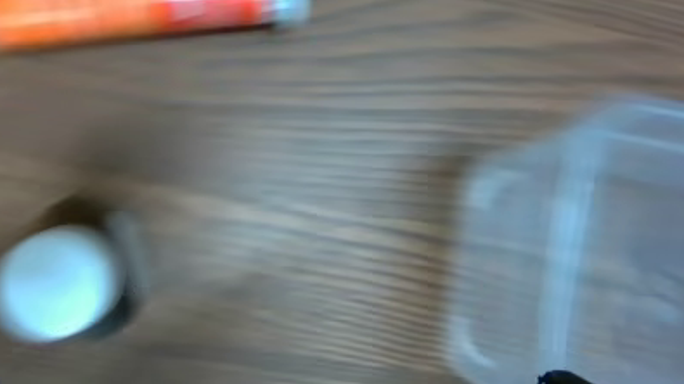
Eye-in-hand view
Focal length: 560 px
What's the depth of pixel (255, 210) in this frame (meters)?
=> 0.269 m
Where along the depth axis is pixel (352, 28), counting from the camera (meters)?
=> 0.287 m
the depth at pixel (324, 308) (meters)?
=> 0.275 m
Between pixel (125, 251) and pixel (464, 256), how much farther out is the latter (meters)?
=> 0.043 m
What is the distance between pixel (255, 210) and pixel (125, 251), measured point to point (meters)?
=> 0.064 m
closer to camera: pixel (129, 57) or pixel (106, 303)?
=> pixel (106, 303)
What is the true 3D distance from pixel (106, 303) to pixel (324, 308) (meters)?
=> 0.139 m
